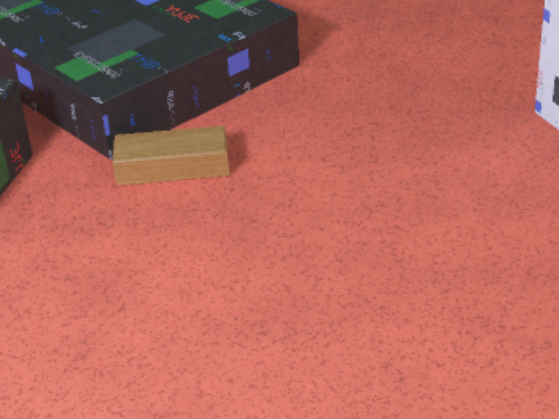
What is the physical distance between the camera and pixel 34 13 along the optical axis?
0.985 metres

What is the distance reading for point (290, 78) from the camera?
973 mm

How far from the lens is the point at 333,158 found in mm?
869

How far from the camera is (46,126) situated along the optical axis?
931 mm

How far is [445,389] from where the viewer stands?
663mm

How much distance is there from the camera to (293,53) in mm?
978

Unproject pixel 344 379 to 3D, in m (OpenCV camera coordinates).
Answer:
(0.039, 0.102, 0.674)

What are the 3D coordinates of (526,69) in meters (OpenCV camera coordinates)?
(0.213, -0.121, 0.965)

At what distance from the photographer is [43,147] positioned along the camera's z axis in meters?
0.905

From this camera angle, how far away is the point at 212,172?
0.853 meters

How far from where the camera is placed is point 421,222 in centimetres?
79.7
